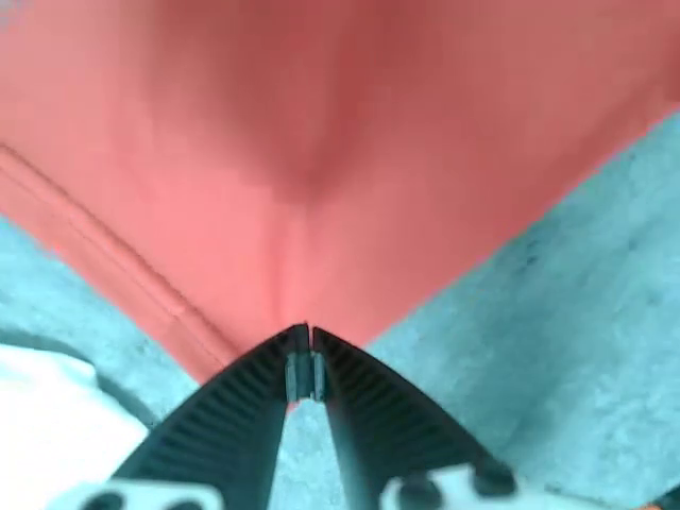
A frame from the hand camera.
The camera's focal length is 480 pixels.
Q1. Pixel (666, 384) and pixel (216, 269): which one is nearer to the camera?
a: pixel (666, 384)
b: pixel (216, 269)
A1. b

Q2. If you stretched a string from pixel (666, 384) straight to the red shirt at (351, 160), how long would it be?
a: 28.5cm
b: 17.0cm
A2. b

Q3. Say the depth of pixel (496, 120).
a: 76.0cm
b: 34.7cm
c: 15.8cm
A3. c

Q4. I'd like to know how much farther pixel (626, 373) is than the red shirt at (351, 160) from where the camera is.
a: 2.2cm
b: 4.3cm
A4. b

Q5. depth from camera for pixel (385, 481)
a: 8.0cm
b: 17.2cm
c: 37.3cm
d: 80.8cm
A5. a

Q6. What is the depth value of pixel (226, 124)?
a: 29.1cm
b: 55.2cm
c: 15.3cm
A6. c

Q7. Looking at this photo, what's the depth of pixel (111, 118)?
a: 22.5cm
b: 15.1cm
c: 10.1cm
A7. b

